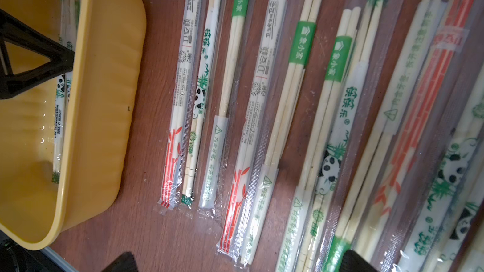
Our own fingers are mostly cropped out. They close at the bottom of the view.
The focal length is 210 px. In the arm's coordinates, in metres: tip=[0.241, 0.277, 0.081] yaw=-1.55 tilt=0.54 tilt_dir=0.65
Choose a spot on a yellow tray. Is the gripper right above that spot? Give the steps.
Yellow tray: at (8, 129)
Where the gripper would land: (273, 213)
Offset right in the image ≈ -0.295 m
Offset up in the image ≈ 0.062 m
Image right, in the arm's axes = (cos(yaw), sin(yaw)) = (cos(-1.55), sin(-1.55)) = (0.021, -1.000)
Image up, in the arm's axes = (-sin(yaw), cos(yaw)) = (1.000, 0.021)
Move = offset right × image right + offset up × image up = -0.295 × (0.021, -1.000) + 0.062 × (1.000, 0.021) = (0.056, 0.296) m
Goal = tip + move = (0.241, 0.277) + (0.056, 0.296) = (0.297, 0.573) m
Length of the move = √(0.056² + 0.296²) = 0.301 m
Lined up (within 0.02 m)? 0.301 ≥ 0.02, so no
